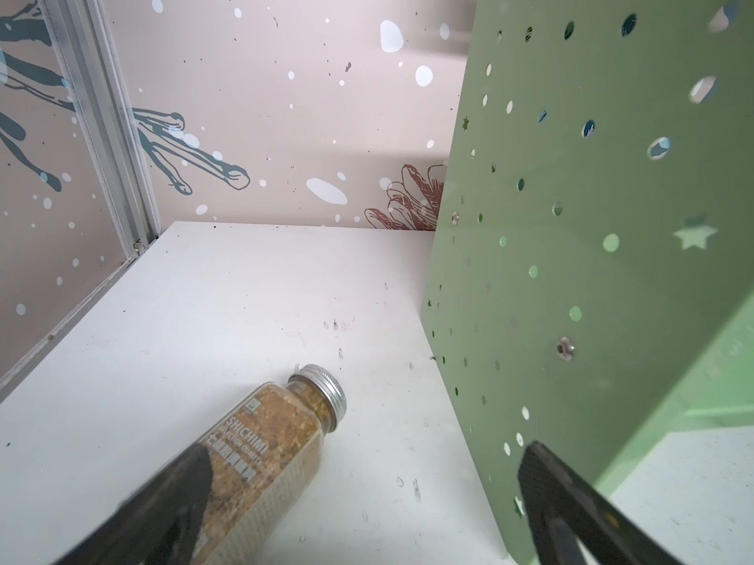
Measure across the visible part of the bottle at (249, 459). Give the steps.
Physical span ≈ 6.0 cm
Opposite edges: (209, 429), (298, 497)
Apparent span = √((298 - 209)² + (497 - 429)²) = 112 px
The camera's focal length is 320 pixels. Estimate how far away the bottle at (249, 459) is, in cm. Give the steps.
Distance = focal length × physical span / apparent span = 320 × 6.0 / 112 = 17.1 cm
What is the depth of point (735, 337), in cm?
8.2
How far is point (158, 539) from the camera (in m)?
0.071
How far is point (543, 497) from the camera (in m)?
0.084
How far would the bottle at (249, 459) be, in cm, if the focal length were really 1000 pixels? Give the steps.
Distance = focal length × physical span / apparent span = 1000 × 6.0 / 112 = 53.6 cm
